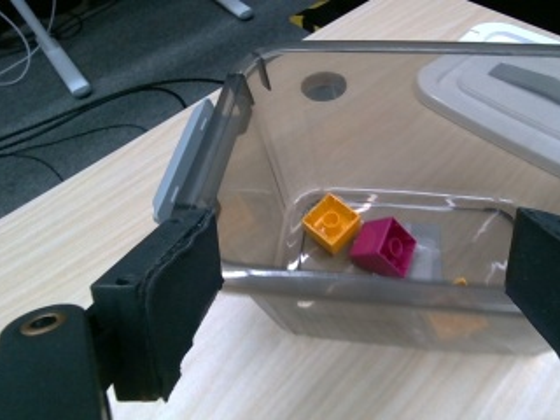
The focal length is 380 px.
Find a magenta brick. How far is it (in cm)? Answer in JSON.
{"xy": [385, 245], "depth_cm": 26.9}
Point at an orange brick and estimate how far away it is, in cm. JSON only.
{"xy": [335, 221], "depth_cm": 28.9}
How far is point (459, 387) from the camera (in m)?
0.238
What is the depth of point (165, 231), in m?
0.084
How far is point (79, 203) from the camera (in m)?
0.338
